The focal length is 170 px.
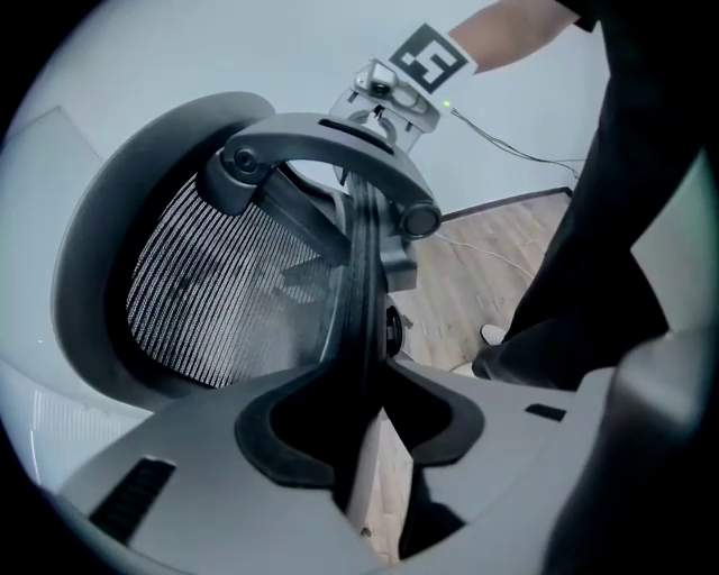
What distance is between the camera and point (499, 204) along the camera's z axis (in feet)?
4.248

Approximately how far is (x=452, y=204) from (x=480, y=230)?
351 mm

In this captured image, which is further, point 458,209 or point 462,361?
point 458,209

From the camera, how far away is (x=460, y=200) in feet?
4.345

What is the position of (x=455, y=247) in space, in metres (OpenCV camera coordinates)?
(0.834, -0.320, 1.330)

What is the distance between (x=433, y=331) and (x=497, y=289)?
0.561 meters

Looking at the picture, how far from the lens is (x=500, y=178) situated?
1077 millimetres

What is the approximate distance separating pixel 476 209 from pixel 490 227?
0.753 feet

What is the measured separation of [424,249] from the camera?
57.13 inches

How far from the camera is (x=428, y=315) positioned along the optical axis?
3.732 ft

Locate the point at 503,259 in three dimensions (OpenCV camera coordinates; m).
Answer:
(1.138, -0.193, 1.085)

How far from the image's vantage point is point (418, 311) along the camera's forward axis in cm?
118.0

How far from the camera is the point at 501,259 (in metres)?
1.096

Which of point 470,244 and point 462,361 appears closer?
point 462,361

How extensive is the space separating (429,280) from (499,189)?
1122 mm

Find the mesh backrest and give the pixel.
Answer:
[226,293]

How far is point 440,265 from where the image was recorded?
1301 mm
